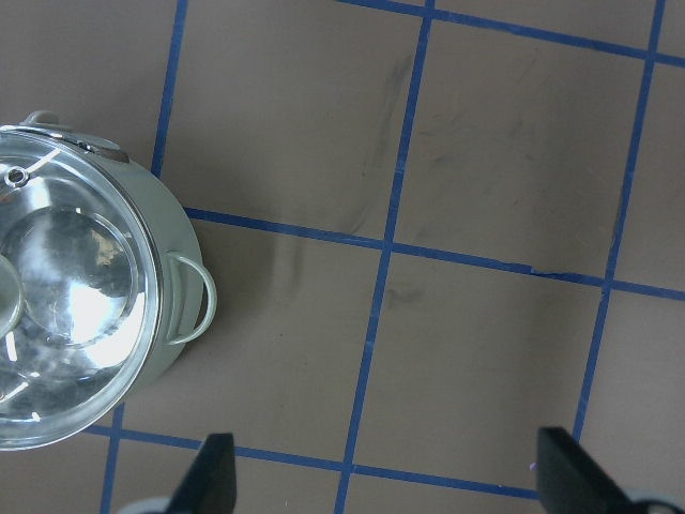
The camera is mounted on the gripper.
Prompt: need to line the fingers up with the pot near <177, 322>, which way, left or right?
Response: left

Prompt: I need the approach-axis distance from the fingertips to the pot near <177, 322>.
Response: 0.237m

